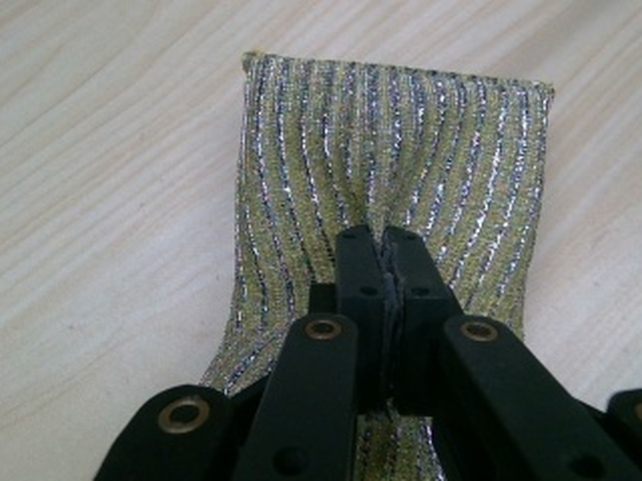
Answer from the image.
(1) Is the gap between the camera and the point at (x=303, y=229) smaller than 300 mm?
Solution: Yes.
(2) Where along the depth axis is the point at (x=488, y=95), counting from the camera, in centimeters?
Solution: Close to 13.7 cm.
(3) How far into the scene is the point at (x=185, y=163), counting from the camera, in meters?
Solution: 0.164 m from the camera.
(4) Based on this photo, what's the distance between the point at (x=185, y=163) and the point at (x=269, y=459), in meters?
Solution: 0.134 m
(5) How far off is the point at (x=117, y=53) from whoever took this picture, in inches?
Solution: About 7.0 in.
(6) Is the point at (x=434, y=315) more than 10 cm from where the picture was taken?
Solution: No.
